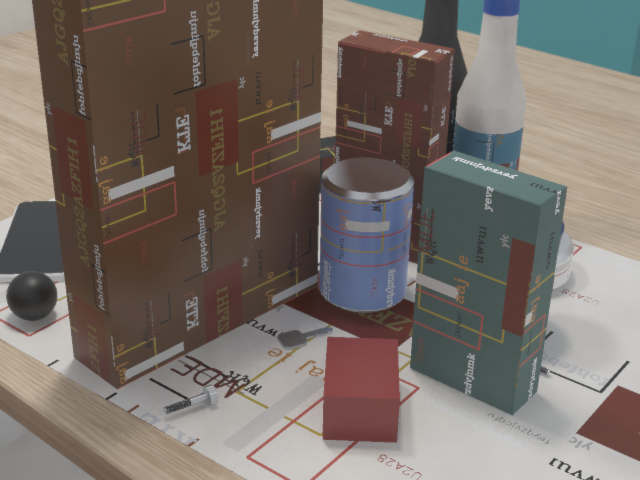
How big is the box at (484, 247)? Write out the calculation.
True size ≈ 17.2 cm
Endpoints: (464, 392), (497, 164)
Apparent size = √((497 - 464)² + (392 - 164)²) = 230 px
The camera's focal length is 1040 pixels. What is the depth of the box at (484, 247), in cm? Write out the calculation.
Distance = focal length × true size / apparent size = 1040 × 17.2 / 230 = 77.8 cm
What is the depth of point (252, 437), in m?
0.715
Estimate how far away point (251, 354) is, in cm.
80.1
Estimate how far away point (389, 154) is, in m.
0.893
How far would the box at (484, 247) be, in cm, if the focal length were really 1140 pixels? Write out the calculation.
Distance = focal length × true size / apparent size = 1140 × 17.2 / 230 = 85.3 cm
